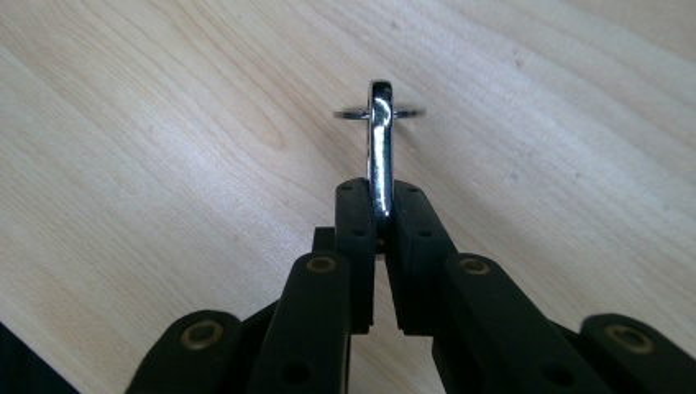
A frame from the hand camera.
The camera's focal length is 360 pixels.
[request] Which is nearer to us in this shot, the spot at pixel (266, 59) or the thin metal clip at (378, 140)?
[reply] The thin metal clip at (378, 140)
